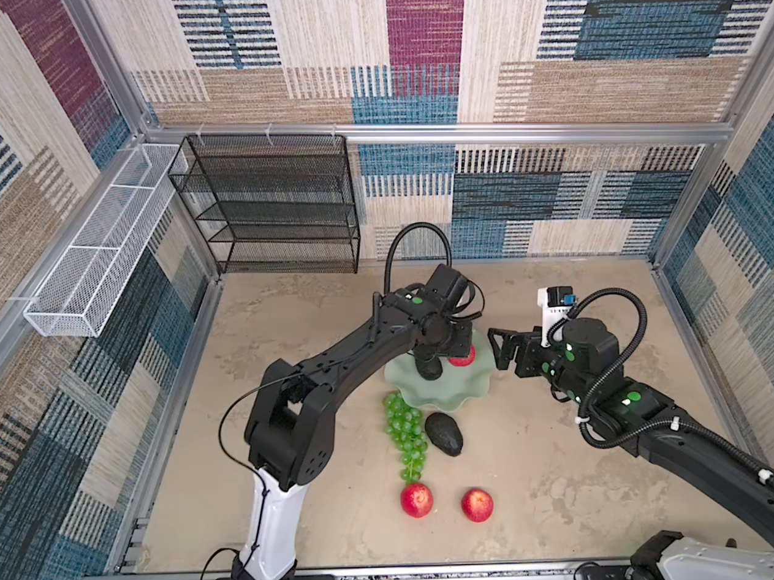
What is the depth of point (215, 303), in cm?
117.7
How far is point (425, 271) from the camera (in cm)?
121.4
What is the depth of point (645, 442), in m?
0.552
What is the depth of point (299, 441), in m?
0.518
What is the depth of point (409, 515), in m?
0.810
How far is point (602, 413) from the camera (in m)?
0.592
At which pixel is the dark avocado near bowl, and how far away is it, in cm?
(442, 429), 88.5 cm
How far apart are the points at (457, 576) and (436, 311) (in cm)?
46.0
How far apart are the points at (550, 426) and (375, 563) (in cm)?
41.9
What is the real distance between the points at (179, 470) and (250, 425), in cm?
47.2
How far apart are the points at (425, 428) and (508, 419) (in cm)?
17.6
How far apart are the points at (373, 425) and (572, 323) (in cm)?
48.8
